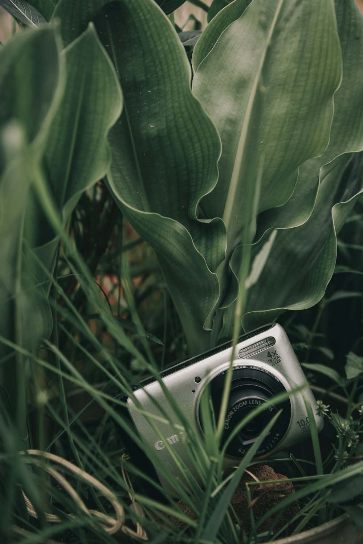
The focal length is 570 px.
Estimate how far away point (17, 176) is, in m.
0.192
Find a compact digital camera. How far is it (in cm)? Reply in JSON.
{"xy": [246, 393], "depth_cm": 29.3}
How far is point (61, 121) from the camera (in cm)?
23.7
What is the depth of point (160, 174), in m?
0.296
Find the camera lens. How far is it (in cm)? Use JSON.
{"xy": [245, 405], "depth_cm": 28.9}
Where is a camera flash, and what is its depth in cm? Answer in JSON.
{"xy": [256, 347], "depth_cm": 31.1}
